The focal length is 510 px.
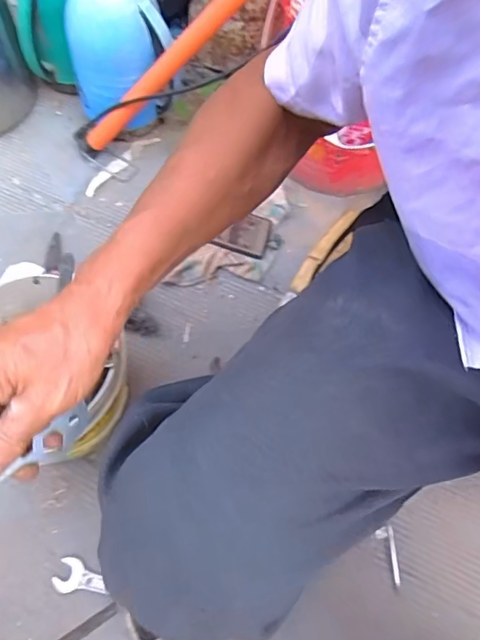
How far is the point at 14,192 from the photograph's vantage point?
2.909 feet

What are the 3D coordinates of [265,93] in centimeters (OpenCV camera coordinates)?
(1.9, -16.7, 36.5)

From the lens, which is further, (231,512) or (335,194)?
(335,194)

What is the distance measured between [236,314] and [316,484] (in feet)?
1.888

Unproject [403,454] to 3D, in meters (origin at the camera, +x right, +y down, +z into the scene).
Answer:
(0.092, 0.075, 0.309)

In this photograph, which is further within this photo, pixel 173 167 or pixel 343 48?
pixel 173 167

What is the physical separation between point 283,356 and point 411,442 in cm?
9.3

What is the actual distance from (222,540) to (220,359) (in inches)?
21.54

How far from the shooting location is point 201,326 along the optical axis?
80.9 cm

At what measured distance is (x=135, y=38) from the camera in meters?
0.767

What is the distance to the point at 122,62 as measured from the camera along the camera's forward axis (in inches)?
31.08

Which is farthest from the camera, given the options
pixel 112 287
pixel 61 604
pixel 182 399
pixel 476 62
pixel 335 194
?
pixel 335 194

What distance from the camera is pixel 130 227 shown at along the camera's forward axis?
12.59 inches

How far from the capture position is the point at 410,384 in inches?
11.85

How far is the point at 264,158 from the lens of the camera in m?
0.375

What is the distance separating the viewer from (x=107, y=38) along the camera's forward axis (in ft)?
2.487

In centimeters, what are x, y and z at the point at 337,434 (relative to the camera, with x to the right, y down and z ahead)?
(4.9, 5.7, 27.3)

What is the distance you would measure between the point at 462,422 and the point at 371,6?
0.815ft

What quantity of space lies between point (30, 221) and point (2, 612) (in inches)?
22.92

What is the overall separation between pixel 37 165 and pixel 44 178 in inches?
1.30

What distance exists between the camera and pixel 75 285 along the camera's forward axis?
0.308 m

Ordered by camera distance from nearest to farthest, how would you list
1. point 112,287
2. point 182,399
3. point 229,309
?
point 112,287 < point 182,399 < point 229,309

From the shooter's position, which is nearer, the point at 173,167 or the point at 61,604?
the point at 173,167
